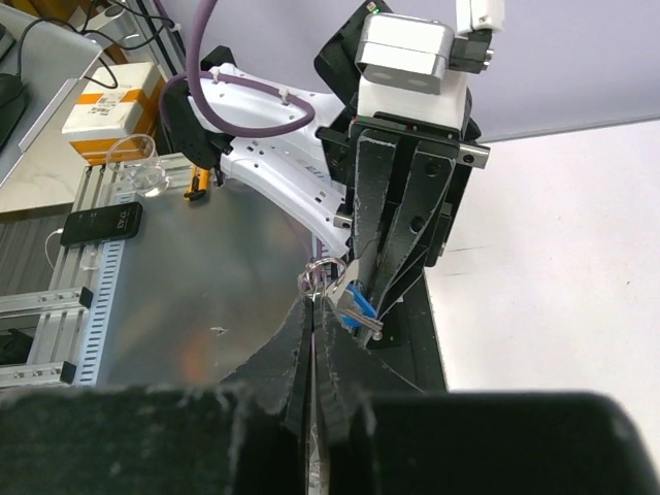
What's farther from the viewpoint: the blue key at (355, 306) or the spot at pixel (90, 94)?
spot at pixel (90, 94)
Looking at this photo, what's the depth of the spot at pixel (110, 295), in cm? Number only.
72.7
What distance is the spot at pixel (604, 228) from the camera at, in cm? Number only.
67.4
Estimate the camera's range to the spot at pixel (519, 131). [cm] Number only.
82.4
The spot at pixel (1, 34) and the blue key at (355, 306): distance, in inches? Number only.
18.2
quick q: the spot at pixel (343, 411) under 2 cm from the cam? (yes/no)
No.
